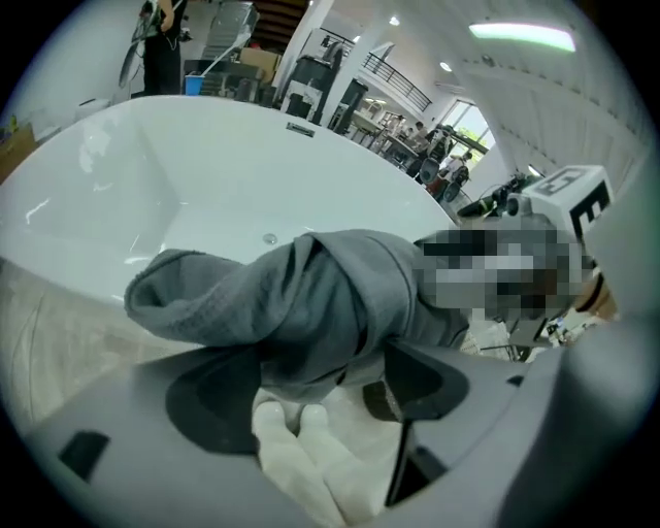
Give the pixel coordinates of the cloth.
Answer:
[310, 290]

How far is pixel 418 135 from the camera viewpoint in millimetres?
3129

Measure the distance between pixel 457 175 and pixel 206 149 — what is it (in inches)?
150.34

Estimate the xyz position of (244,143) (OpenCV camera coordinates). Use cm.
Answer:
(-30.4, -43.9, 44.3)

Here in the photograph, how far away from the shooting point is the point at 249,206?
2.041 feet

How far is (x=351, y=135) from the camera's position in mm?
2340

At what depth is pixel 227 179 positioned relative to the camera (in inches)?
20.31

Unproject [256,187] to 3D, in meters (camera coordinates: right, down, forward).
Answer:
(-0.299, -0.319, 0.574)

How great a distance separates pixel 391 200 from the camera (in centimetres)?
76.0

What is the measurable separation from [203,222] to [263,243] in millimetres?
275

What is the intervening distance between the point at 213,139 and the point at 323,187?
479 mm

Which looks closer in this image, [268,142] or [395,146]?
[268,142]

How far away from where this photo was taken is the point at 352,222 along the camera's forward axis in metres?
0.811

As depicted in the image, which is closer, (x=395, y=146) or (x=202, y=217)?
(x=202, y=217)

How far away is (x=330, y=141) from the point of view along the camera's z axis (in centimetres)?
51.8

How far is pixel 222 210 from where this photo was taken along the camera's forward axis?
591mm

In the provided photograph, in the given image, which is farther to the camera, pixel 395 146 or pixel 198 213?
pixel 395 146

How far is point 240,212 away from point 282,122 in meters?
0.410
